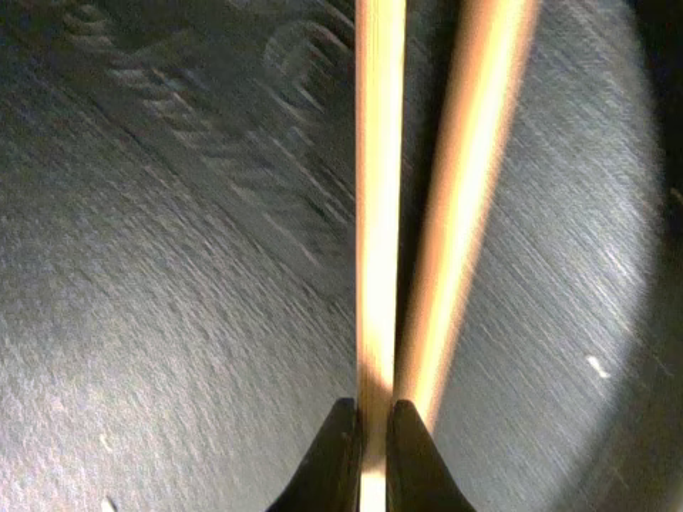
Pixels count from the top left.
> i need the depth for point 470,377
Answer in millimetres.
About 107 millimetres.
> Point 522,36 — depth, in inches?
About 2.9 inches.
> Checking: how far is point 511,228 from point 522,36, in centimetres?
About 3.5 centimetres.
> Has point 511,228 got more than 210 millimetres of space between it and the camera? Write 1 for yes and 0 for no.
0
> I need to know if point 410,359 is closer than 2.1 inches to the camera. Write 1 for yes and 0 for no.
0
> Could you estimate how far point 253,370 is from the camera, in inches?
About 4.3 inches.
